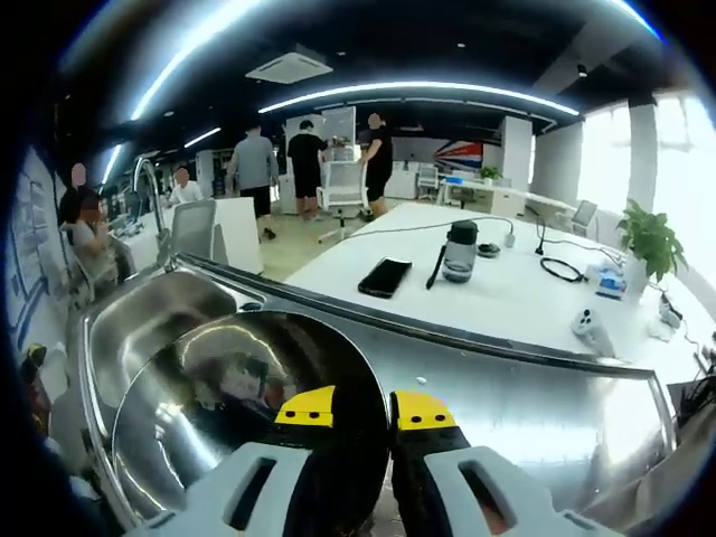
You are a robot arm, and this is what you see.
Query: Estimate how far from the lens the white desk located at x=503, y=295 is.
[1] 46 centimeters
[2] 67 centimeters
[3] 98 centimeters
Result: 1
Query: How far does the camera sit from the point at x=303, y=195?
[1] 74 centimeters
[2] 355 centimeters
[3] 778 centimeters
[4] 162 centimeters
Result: 2
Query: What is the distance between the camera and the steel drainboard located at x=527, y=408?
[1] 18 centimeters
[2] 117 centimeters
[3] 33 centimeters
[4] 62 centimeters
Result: 1
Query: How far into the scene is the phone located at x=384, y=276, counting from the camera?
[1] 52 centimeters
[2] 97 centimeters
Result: 1
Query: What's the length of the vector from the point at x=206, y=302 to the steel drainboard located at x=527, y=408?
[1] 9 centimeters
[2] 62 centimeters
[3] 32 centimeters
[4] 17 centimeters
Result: 2
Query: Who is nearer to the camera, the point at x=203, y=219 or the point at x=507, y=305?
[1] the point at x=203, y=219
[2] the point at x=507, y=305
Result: 2
